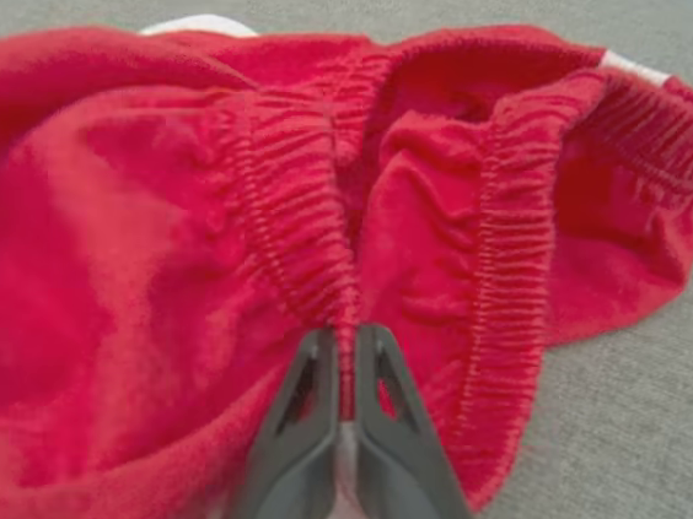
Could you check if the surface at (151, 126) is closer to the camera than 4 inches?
no
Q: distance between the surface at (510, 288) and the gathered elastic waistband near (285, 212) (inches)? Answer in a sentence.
The gathered elastic waistband near (285, 212) lies at a distance from the surface at (510, 288) of about 2.0 inches.
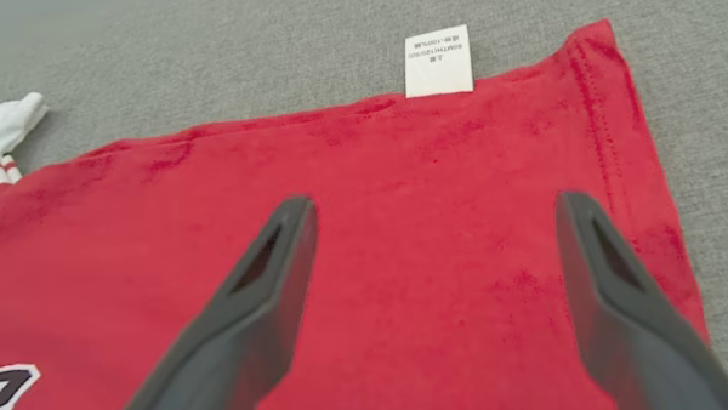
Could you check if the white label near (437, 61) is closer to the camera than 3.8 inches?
no
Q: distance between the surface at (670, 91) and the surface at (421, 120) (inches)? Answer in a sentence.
The surface at (421, 120) lies at a distance from the surface at (670, 91) of about 3.6 inches.
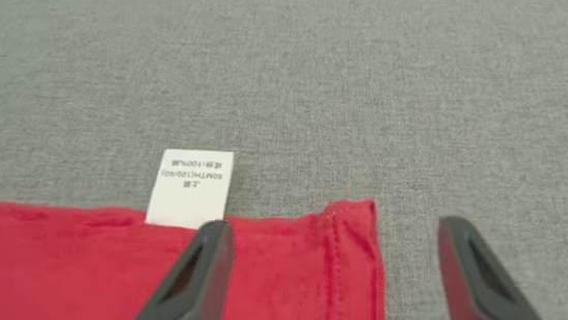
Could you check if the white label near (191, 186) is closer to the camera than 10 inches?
yes
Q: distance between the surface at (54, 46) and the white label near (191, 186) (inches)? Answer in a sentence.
The white label near (191, 186) lies at a distance from the surface at (54, 46) of about 5.3 inches.
